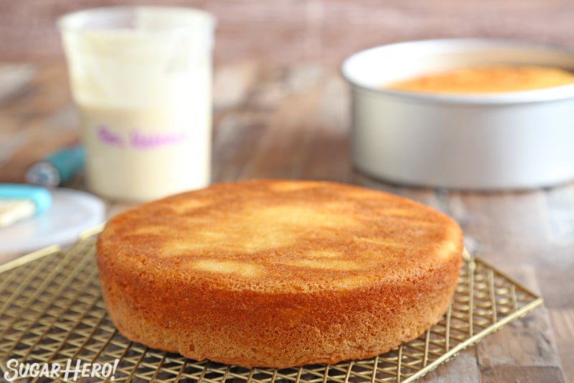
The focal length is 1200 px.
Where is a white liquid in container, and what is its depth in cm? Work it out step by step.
Position in the image: (143, 98)
Endpoints: (130, 7), (154, 198)
Apparent size = √((154 - 130)² + (198 - 7)²) = 193 px
Physical size ≈ 14.2 cm
Depth = focal length × physical size / apparent size = 1200 × 14.2 / 193 = 88.3 cm
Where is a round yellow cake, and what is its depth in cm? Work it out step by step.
Position in the image: (278, 272)
Endpoints: (100, 275), (458, 269)
Apparent size = √((458 - 100)² + (275 - 269)²) = 358 px
Physical size ≈ 20.4 cm
Depth = focal length × physical size / apparent size = 1200 × 20.4 / 358 = 68.4 cm
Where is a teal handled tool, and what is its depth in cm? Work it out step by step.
Position in the image: (57, 167)
Endpoints: (26, 181), (85, 154)
Apparent size = √((85 - 26)² + (181 - 154)²) = 65 px
Physical size ≈ 5.1 cm
Depth = focal length × physical size / apparent size = 1200 × 5.1 / 65 = 94.2 cm
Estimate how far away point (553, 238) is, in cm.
83.9
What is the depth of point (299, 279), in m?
0.657
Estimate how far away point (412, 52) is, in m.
1.010
